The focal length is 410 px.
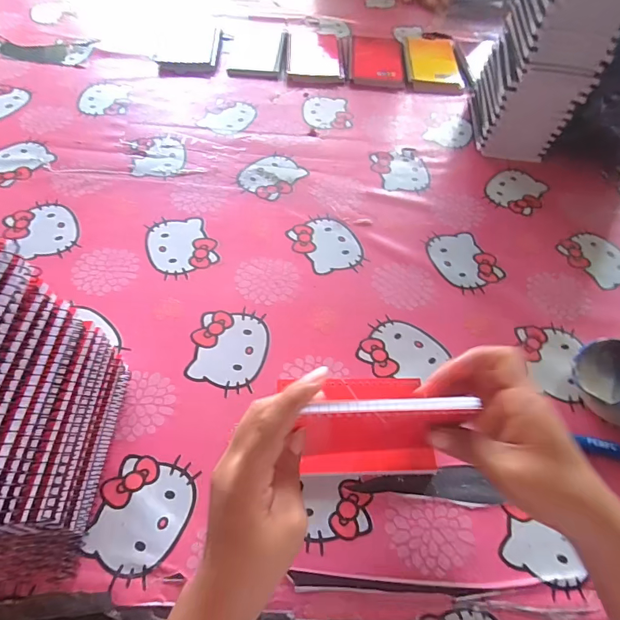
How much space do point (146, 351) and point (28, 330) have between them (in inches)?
6.12

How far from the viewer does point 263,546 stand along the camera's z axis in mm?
223

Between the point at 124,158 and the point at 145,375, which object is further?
the point at 124,158

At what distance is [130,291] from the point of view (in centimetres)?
42.5

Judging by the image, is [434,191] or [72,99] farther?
[72,99]

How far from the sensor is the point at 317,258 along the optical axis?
460 millimetres

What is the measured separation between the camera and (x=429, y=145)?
22.78 inches

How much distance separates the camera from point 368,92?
63.5cm

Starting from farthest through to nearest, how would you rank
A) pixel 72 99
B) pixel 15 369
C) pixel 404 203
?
1. pixel 72 99
2. pixel 404 203
3. pixel 15 369

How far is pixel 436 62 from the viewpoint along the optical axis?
2.211 feet

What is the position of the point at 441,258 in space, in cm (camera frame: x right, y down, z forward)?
(15.1, -5.9, 46.9)

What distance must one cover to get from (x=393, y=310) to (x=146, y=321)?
9.90 inches

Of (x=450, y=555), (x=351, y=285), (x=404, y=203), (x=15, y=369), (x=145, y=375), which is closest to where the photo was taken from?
(x=15, y=369)

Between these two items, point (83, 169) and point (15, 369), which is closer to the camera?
point (15, 369)

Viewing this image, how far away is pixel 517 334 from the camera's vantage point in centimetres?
42.0

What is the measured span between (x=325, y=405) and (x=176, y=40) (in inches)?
27.47

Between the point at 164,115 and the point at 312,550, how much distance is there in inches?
22.63

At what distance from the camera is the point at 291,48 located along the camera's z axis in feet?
2.23

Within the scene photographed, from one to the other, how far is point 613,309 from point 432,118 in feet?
1.19

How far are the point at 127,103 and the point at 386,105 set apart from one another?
0.38 meters

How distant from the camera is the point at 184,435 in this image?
348 mm

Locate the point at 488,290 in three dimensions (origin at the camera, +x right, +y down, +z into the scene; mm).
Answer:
(196, -21, 449)

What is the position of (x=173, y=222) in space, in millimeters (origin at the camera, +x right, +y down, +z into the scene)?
(-160, -102, 477)
